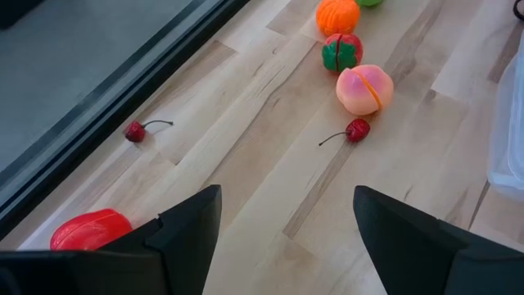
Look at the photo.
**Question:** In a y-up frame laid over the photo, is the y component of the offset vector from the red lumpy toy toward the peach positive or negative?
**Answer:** positive

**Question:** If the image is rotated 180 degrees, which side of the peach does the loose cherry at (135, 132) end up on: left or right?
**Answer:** right

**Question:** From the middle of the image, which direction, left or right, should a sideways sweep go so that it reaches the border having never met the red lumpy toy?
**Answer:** right

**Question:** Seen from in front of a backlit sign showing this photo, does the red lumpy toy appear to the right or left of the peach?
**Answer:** left

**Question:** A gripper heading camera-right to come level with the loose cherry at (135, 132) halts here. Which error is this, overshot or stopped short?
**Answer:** overshot

